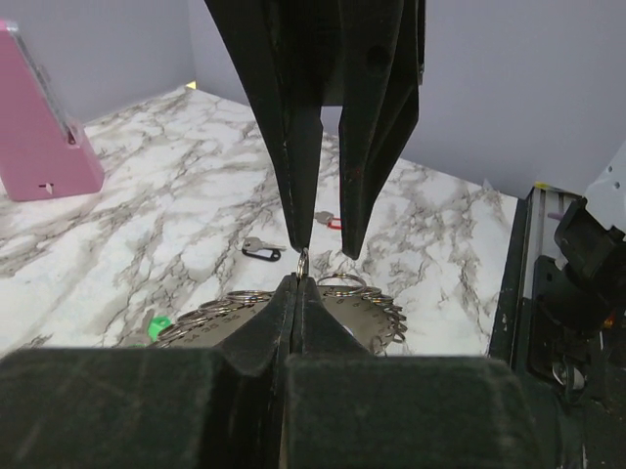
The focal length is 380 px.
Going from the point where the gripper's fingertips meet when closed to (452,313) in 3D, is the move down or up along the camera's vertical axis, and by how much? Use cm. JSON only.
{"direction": "down", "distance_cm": 6.5}

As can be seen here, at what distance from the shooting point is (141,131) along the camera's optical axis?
0.66 metres

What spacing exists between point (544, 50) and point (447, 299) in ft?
1.34

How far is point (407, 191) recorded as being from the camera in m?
0.61

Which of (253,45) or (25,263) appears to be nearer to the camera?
(253,45)

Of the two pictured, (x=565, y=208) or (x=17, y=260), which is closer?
(x=17, y=260)

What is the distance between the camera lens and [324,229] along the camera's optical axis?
20.38 inches

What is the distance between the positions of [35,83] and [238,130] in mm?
325

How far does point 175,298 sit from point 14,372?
15.53 inches

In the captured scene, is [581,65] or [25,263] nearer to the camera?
[25,263]

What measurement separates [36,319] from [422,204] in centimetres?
50.5

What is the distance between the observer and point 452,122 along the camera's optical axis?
67.2 cm

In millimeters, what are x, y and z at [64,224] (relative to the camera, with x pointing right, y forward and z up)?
(-311, 469, 18)

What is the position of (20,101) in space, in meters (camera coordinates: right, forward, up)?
(-0.338, 0.434, 0.158)

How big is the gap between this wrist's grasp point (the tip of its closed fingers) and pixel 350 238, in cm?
3.0

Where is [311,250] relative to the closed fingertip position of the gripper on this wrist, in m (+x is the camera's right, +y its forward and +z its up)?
(0.001, 0.334, 0.004)

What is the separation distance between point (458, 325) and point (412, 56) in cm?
34.2

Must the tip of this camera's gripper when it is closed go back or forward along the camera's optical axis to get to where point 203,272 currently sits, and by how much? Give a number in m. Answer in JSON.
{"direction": "forward", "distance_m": 0.286}

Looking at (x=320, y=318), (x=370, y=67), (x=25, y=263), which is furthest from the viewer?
(x=25, y=263)

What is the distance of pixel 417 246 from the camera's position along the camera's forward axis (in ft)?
1.68

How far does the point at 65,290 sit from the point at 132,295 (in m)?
0.07

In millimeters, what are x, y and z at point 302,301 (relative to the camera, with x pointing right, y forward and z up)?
(-4, 116, -19)

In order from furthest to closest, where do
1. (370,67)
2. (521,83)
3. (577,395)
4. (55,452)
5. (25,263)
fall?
(521,83) → (25,263) → (577,395) → (370,67) → (55,452)

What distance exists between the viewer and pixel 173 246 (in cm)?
46.1

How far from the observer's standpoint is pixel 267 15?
125 mm

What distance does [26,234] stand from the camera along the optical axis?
1.473 feet

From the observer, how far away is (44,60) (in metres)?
0.57
